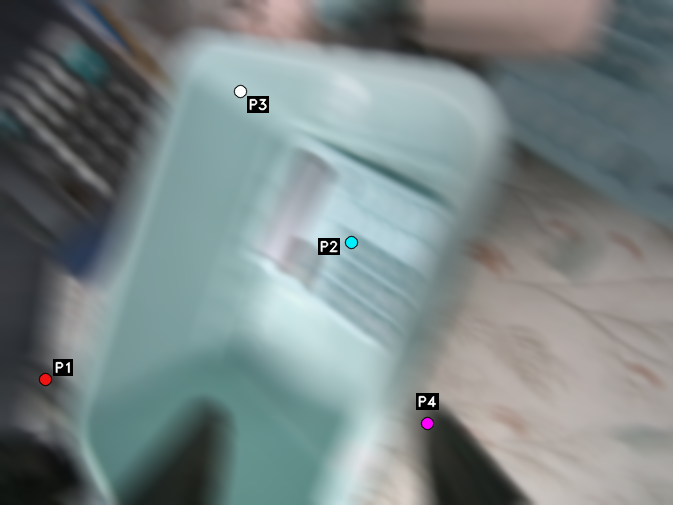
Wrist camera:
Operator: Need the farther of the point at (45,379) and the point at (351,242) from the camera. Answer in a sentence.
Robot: Comparing the point at (45,379) with the point at (351,242), the object at greater depth is the point at (45,379).
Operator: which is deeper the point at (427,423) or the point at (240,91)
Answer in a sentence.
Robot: Between the point at (427,423) and the point at (240,91), the one lying at greater depth is the point at (240,91).
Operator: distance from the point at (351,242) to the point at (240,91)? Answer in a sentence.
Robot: The distance from the point at (351,242) to the point at (240,91) is 138 millimetres.
